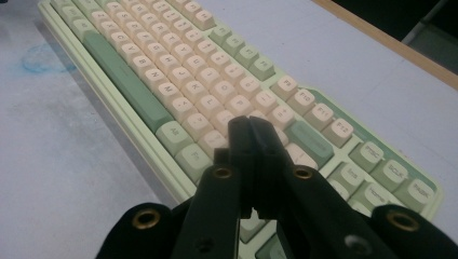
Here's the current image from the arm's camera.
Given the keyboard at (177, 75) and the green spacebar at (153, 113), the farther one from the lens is the keyboard.
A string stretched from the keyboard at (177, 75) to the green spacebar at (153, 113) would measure 4.3 centimetres.
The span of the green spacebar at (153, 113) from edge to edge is 1.7 centimetres.
